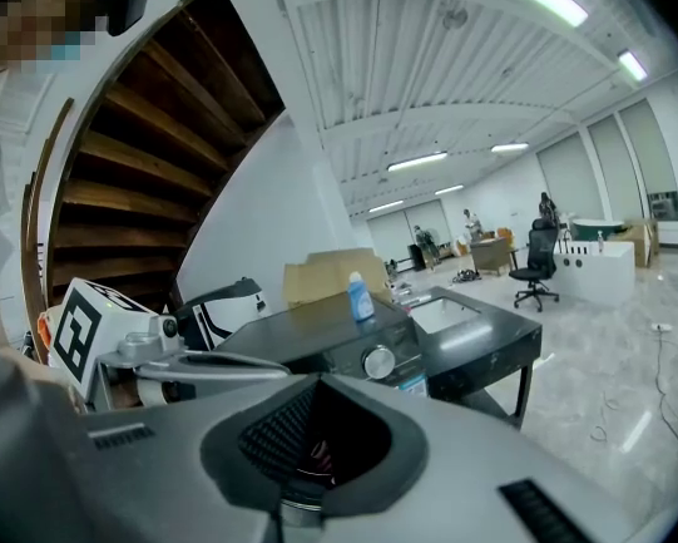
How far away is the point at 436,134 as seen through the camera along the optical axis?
107.39 inches

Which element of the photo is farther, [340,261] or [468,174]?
[468,174]

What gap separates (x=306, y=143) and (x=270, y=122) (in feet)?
1.280

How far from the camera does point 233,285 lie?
3.905 feet

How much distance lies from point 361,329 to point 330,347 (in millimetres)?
83

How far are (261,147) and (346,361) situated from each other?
71.63 inches

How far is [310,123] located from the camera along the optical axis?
173.5 cm

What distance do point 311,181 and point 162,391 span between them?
5.411ft

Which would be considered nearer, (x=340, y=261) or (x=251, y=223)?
(x=340, y=261)

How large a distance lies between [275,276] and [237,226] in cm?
54.6

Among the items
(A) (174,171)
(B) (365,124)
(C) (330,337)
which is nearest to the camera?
(C) (330,337)

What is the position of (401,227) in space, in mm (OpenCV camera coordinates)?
(1841, -1289, 5407)

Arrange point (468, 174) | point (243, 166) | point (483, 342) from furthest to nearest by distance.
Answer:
point (468, 174) → point (243, 166) → point (483, 342)

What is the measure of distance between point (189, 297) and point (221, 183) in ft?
3.621

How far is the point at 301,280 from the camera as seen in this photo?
99.0 centimetres

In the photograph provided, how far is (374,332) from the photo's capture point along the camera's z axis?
0.361 metres

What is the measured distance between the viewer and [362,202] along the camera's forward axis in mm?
4789

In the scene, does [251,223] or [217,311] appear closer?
[217,311]

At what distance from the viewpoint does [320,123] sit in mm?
1919

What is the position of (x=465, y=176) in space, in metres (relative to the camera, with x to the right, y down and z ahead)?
(3.632, -2.727, 4.633)

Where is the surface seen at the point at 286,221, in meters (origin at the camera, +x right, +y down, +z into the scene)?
(-0.427, -0.415, 1.489)

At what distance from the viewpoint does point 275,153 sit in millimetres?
1451

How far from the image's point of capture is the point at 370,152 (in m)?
2.898
